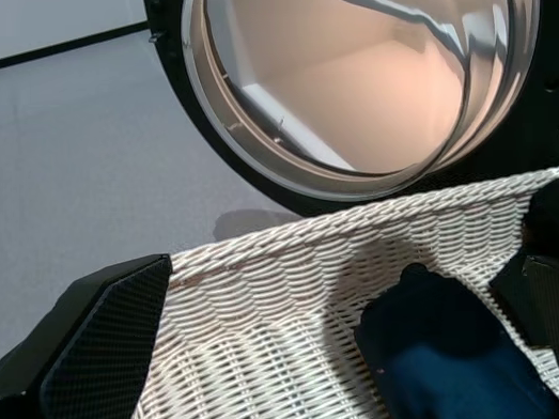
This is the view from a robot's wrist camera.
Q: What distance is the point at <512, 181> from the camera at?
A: 32.5 cm
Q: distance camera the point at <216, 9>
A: 37.4 cm
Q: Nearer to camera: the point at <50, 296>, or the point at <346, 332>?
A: The point at <346, 332>
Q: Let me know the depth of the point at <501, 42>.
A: 28.4 cm
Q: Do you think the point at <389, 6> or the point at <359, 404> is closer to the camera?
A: The point at <359, 404>
